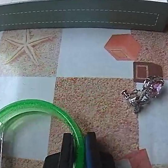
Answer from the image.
> How far away from the viewer does the silver-pink brooch at 144,92 sit?
A: 25 centimetres
B: 45 centimetres
C: 7 centimetres
D: 13 centimetres
D
> What's the additional depth of the spot at pixel 4,54 compared with the spot at pixel 159,96? Roughly is fine.
3 centimetres
> The spot at pixel 122,127 vs the spot at pixel 25,33: is the first one farther from the camera?
A: Yes
B: No
B
> Tell me the distance between the camera and the spot at pixel 98,55.
A: 16 centimetres
B: 9 centimetres
A
> Report the depth value at the spot at pixel 88,166.
A: 8 centimetres
B: 33 centimetres
C: 17 centimetres
D: 4 centimetres
A
> Quick sanity check: the spot at pixel 20,72 more than 28 centimetres out from the camera?
A: Yes
B: No
B
